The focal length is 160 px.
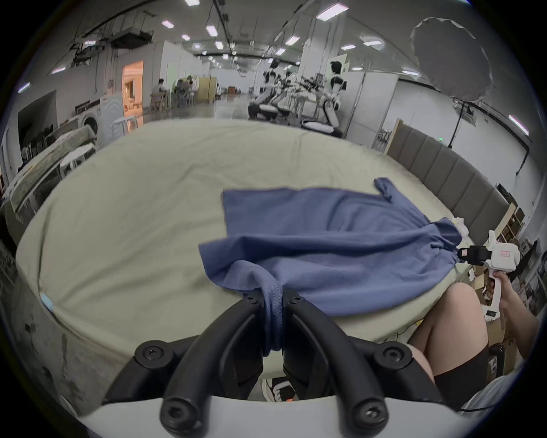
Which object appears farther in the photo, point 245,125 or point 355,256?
point 245,125

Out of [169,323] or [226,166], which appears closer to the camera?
[169,323]

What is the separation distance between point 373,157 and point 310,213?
0.892 meters

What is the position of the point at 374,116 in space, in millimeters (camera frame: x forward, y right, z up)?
(2224, 1861, 1909)

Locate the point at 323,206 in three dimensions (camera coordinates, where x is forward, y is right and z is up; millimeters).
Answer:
(304, 96, 25)

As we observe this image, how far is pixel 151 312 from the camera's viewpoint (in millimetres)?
119

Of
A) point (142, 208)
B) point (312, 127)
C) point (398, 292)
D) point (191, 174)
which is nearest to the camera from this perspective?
point (398, 292)

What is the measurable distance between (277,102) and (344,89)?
2945 mm

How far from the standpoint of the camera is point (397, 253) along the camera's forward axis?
231 mm

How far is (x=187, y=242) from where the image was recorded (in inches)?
7.75

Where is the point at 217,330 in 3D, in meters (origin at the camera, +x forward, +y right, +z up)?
(0.061, -0.026, -0.052)

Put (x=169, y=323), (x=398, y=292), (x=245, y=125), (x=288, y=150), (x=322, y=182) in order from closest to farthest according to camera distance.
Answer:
(x=169, y=323), (x=398, y=292), (x=322, y=182), (x=288, y=150), (x=245, y=125)

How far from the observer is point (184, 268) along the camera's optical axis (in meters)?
0.169

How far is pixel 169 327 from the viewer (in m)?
0.116

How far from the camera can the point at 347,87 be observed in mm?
2762

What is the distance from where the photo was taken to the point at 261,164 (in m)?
0.409

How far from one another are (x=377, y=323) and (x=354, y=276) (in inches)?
3.20

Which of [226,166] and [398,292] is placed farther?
[226,166]

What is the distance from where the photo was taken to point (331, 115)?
7.493 ft

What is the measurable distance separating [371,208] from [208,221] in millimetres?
345

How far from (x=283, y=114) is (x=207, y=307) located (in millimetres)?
5349

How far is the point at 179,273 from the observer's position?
0.162 metres

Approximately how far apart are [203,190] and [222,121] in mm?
710
